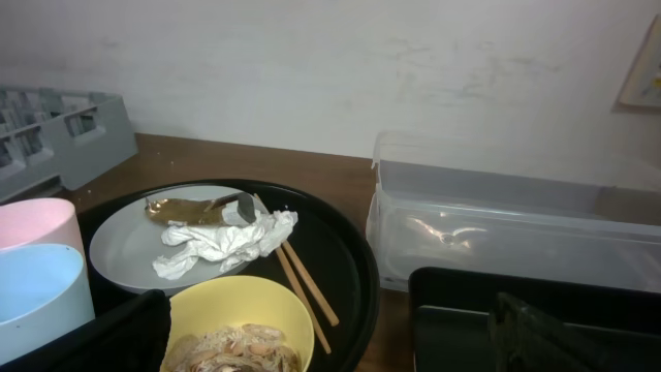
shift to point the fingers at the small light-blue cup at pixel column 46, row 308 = left by 0.168 m, then down by 0.078 m
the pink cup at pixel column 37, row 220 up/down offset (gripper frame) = down by 0.075 m
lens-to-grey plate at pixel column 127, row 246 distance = 0.369 m
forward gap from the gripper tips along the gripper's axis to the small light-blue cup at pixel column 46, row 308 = 0.077 m
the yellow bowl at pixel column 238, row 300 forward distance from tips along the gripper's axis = 0.137 m
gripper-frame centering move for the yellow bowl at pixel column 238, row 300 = left by 0.074 m, then down by 0.127 m
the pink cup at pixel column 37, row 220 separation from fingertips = 0.314 m
